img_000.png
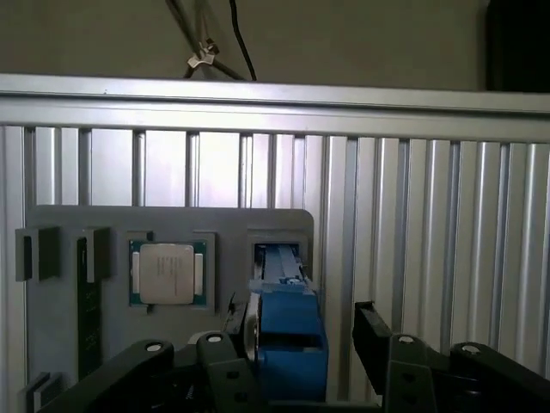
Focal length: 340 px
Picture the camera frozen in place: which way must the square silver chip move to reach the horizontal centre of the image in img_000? right
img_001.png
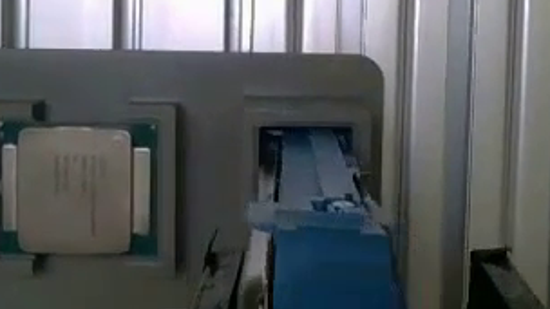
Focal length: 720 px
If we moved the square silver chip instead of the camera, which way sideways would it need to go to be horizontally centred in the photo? right
